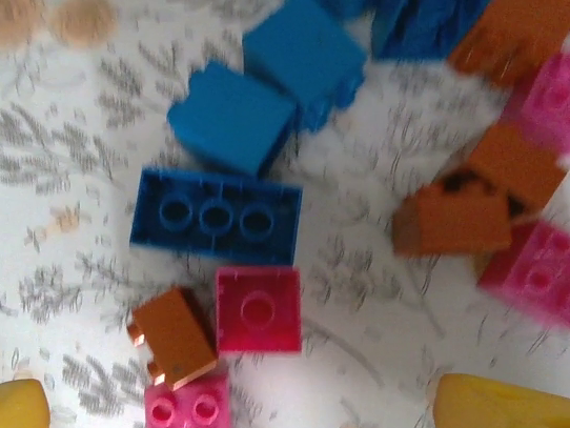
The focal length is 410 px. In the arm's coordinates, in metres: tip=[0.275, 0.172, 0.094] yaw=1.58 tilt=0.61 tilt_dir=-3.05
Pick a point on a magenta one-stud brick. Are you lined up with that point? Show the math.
Magenta one-stud brick: pixel (258, 308)
Where the gripper would land if lowered vertically: (251, 358)
Gap right in the image: about 0.003 m
Gap up in the image: about 0.021 m
Image right, in the arm's axes = (cos(yaw), sin(yaw)) = (cos(1.58), sin(1.58)) = (-0.009, 1.000)
Image up, in the arm's axes = (-sin(yaw), cos(yaw)) = (-1.000, -0.009)
Move = gap right * image right + gap up * image up = 0.003 * (-0.009, 1.000) + 0.021 * (-1.000, -0.009) = (-0.021, 0.003) m
New position = tip + move = (0.275, 0.172) + (-0.021, 0.003) = (0.254, 0.175) m
Length of the move = sqrt((-0.021)^2 + 0.003^2) = 0.021 m
Lined up (within 0.02 m)? 0.021 >= 0.02, so no
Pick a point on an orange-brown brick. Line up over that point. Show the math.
Orange-brown brick: pixel (172, 334)
Where the gripper would land if lowered vertically: (251, 358)
Gap right in the image: about -0.027 m
Gap up in the image: about 0.012 m
Image right, in the arm's axes = (cos(yaw), sin(yaw)) = (cos(1.58), sin(1.58)) = (-0.009, 1.000)
Image up, in the arm's axes = (-sin(yaw), cos(yaw)) = (-1.000, -0.009)
Move = gap right * image right + gap up * image up = -0.027 * (-0.009, 1.000) + 0.012 * (-1.000, -0.009) = (-0.012, -0.027) m
New position = tip + move = (0.275, 0.172) + (-0.012, -0.027) = (0.263, 0.145) m
Length of the move = sqrt((-0.012)^2 + (-0.027)^2) = 0.030 m
Lined up before the move (within 0.02 m)? 0.030 >= 0.02, so no
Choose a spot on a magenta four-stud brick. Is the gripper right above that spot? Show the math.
Magenta four-stud brick: pixel (189, 426)
Where the gripper would land if lowered vertically: (251, 358)
Gap right in the image: about -0.023 m
Gap up in the image: about -0.022 m
Image right, in the arm's axes = (cos(yaw), sin(yaw)) = (cos(1.58), sin(1.58)) = (-0.009, 1.000)
Image up, in the arm's axes = (-sin(yaw), cos(yaw)) = (-1.000, -0.009)
Move = gap right * image right + gap up * image up = -0.023 * (-0.009, 1.000) + (-0.022) * (-1.000, -0.009) = (0.022, -0.023) m
New position = tip + move = (0.275, 0.172) + (0.022, -0.023) = (0.297, 0.149) m
Length of the move = sqrt(0.022^2 + (-0.023)^2) = 0.032 m
Lined up (within 0.02 m)? 0.032 >= 0.02, so no
